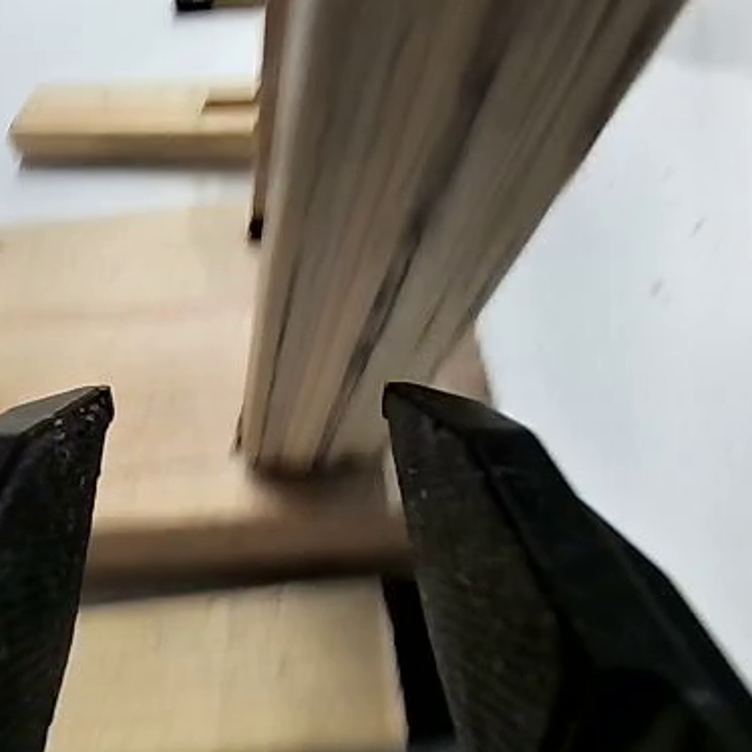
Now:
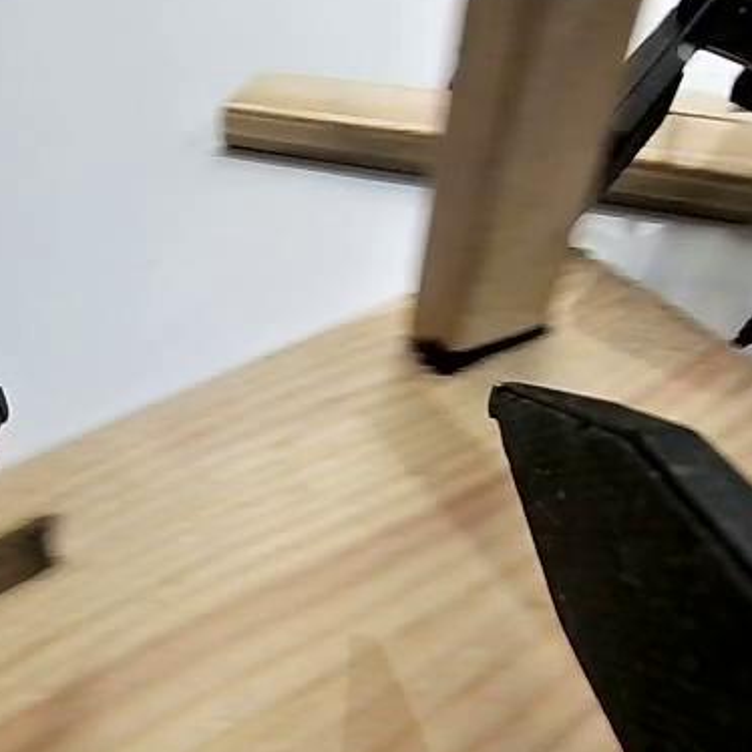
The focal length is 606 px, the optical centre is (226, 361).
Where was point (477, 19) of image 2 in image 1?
moved
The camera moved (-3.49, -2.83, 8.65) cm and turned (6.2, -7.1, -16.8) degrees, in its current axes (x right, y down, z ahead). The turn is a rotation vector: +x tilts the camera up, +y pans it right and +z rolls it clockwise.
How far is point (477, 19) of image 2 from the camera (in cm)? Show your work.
In image 1: it moved, so can't triangulate
Depth by eye ≈ 12.2 cm
